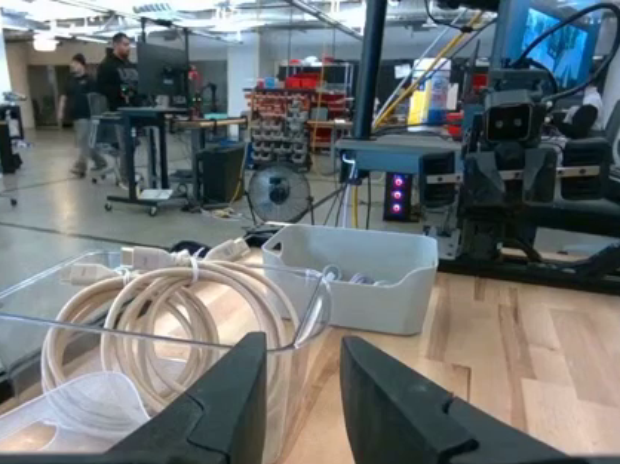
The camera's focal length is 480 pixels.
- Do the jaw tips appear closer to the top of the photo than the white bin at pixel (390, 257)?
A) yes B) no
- B
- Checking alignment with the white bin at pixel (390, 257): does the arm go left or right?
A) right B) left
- A
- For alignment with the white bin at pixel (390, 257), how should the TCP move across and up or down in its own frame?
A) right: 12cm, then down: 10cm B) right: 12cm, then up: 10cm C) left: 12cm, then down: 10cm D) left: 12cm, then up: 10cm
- A
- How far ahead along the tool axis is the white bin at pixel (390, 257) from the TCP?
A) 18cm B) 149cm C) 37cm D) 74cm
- C
